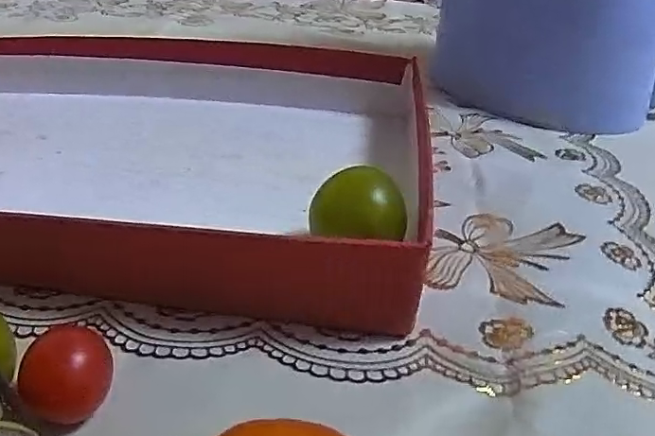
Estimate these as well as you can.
Q1. Judging by the image, how wide do you think the red tomato at (66, 368) is (m)?
A1. 0.025

Q2. At what distance from the camera does the red tomato at (66, 368) appear (m)?
A2. 0.178

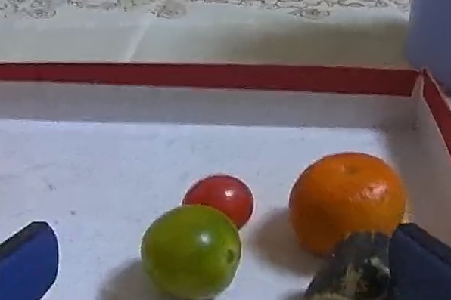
Q3. Judging by the image, how wide do you think the green tomato at (191, 248) is (m)?
A3. 0.034

Q4. At what distance from the camera does the green tomato at (191, 248) appear (m)?
A4. 0.182

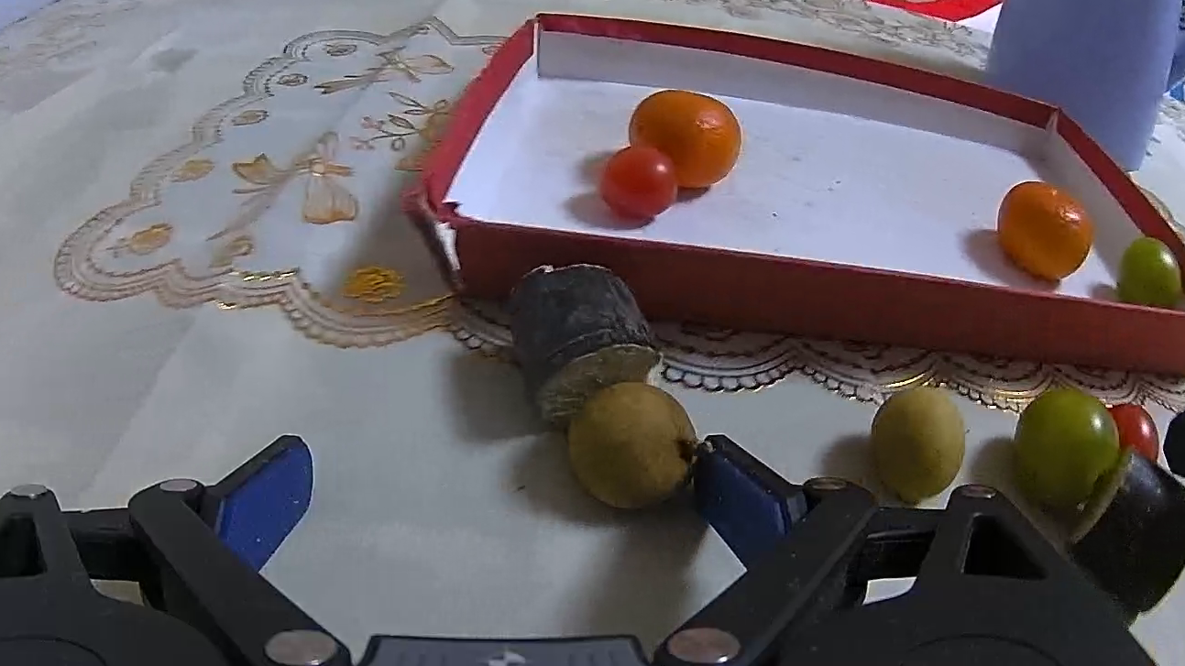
Q5. At what distance from the camera does the red tomato at (640, 182) appear (m)?
A5. 0.235

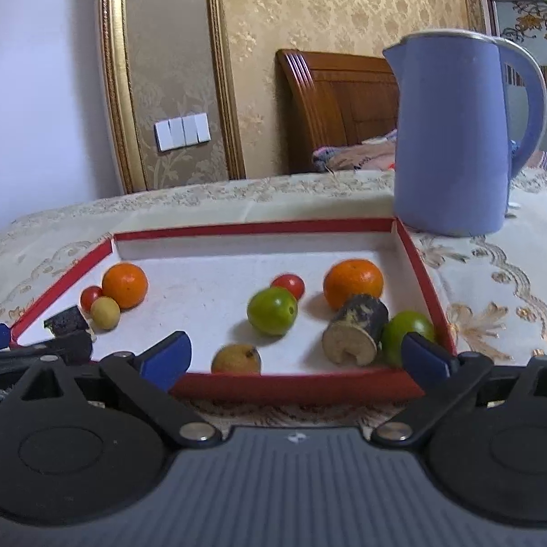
Q6. At what distance from the camera does the smaller orange at (123, 281) appear (m)?
A6. 0.266

